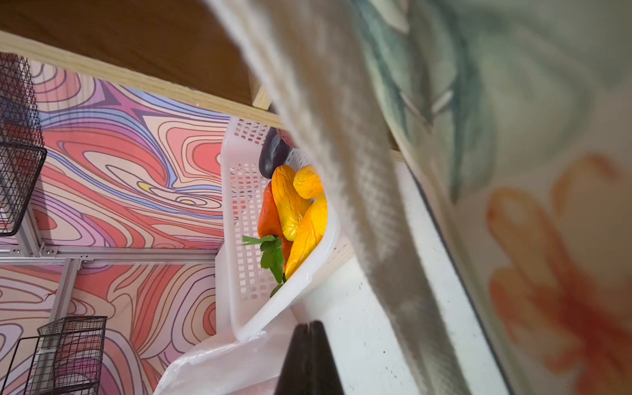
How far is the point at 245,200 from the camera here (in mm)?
481

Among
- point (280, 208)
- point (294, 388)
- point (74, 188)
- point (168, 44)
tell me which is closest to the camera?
point (294, 388)

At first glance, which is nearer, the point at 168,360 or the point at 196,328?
the point at 168,360

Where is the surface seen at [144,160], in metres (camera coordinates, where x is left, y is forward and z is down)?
(0.366, 0.566, -0.075)

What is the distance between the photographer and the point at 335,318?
355 mm

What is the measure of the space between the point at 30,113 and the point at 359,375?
2.021 feet

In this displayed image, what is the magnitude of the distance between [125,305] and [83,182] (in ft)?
1.204

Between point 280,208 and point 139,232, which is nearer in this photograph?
point 280,208

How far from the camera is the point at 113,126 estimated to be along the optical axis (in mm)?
486

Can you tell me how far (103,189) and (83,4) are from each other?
0.586 metres

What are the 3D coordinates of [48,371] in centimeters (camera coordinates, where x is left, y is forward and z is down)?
(59.8, 61.0, 36.4)

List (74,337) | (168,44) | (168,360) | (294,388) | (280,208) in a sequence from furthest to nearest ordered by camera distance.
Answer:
(168,360) → (74,337) → (280,208) → (168,44) → (294,388)

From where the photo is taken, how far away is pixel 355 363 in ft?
1.043

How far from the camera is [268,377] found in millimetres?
322

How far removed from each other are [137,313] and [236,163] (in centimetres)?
56.3

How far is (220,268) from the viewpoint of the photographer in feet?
2.703

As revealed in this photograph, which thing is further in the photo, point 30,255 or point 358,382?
point 30,255

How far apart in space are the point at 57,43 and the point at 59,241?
2.744 ft

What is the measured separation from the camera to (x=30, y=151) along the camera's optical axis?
459mm

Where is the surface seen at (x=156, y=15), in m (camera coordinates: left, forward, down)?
(0.110, 0.179, -0.119)

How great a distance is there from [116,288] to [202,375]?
24.82 inches

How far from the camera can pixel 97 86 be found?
42.4cm

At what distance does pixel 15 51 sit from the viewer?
0.398 ft
